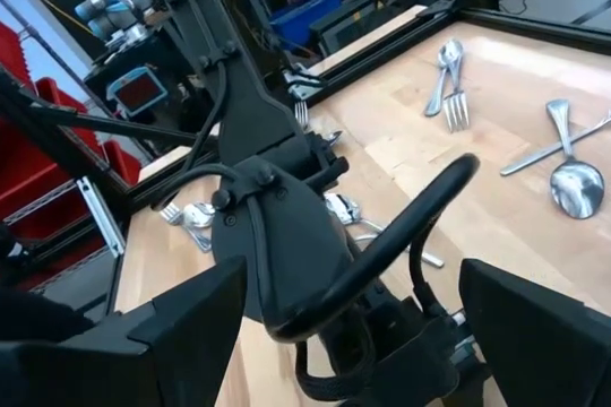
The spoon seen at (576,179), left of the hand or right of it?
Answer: Right
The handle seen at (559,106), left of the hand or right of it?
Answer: Right
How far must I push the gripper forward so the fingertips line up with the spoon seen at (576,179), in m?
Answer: 0.220 m
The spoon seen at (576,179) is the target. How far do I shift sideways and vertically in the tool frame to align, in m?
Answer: Right: 0.220 m, down: 0.037 m
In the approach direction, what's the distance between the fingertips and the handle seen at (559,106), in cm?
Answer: 32.6 cm
